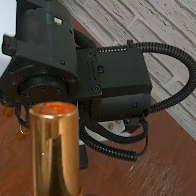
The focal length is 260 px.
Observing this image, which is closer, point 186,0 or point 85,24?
point 186,0

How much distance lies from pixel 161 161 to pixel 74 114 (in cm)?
57.2

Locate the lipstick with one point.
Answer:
(54,152)

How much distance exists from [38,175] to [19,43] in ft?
0.35

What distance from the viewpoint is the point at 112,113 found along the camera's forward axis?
24.7 centimetres

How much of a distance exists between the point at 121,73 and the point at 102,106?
1.33 inches

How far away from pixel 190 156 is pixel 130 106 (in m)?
0.48

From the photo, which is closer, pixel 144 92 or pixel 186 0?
pixel 144 92

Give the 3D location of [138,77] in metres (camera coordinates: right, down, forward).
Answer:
(0.034, -0.018, 0.232)

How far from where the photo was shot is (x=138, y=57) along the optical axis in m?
0.24

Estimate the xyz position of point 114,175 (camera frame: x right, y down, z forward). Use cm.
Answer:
(2.7, 14.3, 54.3)

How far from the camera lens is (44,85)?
0.604 ft

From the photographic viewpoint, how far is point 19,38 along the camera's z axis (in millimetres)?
173

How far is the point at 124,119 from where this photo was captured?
0.26 metres

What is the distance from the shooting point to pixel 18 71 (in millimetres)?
166

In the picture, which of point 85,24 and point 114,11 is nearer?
point 114,11

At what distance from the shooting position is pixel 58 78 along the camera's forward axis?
190mm

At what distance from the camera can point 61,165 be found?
76 millimetres
